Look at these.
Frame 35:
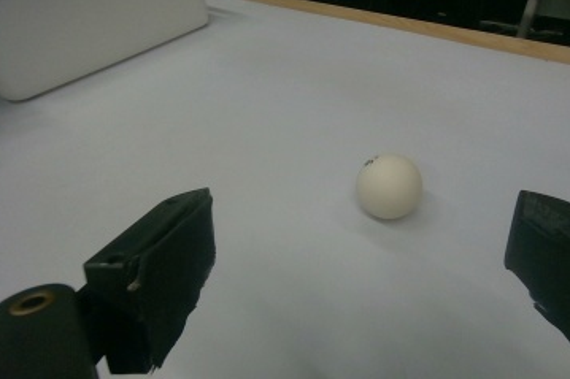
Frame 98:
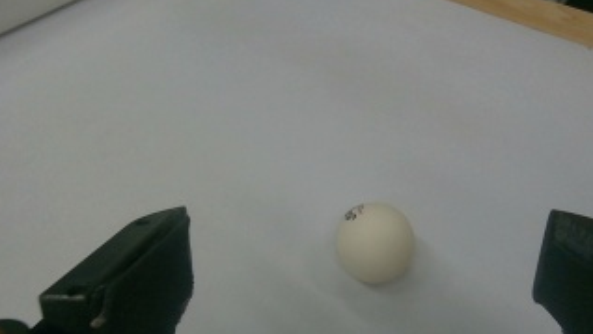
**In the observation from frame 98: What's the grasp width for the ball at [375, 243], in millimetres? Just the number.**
38

